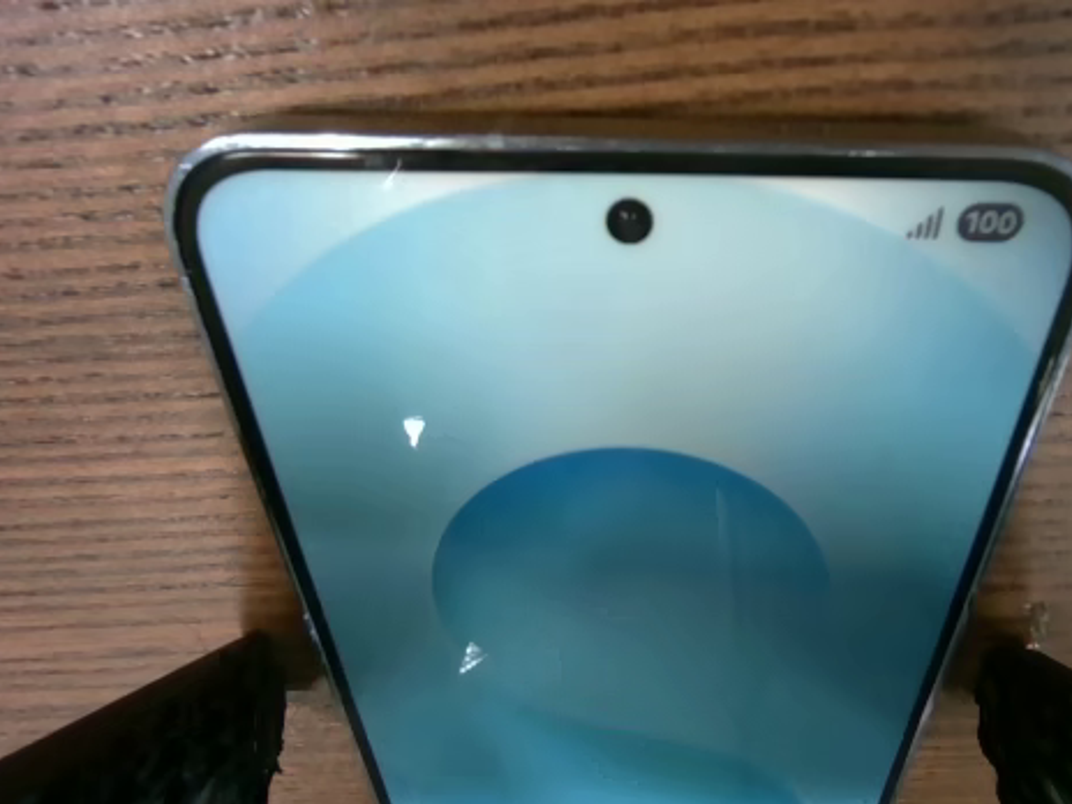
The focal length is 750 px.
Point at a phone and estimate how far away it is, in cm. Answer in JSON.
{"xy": [641, 373], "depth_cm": 6.5}
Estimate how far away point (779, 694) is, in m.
0.088
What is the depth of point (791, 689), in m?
0.088
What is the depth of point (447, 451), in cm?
7.0
